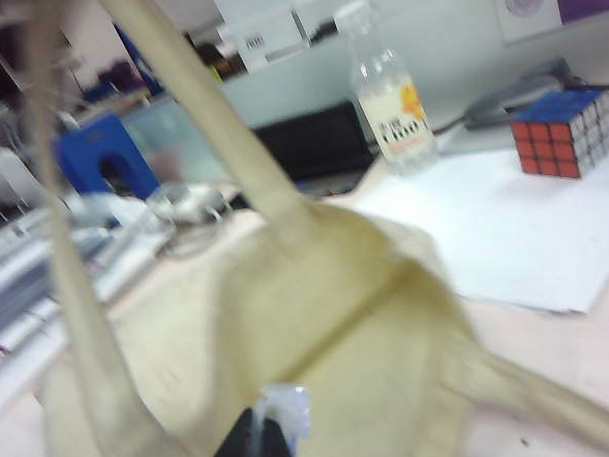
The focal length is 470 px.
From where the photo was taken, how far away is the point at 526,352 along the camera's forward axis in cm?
29.5

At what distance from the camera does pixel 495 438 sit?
0.258 meters

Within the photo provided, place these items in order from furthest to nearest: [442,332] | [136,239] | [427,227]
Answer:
[136,239]
[427,227]
[442,332]

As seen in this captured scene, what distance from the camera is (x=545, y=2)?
49.8 centimetres

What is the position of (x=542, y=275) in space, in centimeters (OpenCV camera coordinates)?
(17.2, 3.4, 34.2)

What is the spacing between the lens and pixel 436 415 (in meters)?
0.277

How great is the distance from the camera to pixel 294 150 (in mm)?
733

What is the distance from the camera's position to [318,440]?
0.285 m

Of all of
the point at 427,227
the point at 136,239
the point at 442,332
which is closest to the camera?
the point at 442,332

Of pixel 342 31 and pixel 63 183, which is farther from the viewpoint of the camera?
pixel 63 183

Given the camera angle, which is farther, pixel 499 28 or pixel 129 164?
pixel 129 164

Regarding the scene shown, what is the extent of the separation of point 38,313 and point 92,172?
0.333 metres

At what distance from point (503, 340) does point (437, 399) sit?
0.064 meters

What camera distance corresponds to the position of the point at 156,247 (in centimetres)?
69.4

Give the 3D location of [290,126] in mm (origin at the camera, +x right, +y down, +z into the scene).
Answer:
(-22, -155, 713)

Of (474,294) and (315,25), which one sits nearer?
(474,294)

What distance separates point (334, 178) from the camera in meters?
0.667

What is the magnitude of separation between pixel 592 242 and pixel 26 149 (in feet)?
2.964

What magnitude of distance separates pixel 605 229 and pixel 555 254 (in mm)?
42

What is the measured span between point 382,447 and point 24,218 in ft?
2.346

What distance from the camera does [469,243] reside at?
0.409m

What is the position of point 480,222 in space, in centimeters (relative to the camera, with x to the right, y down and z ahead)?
(15.9, -0.5, 42.8)

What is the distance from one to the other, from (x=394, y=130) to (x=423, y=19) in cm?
14.8
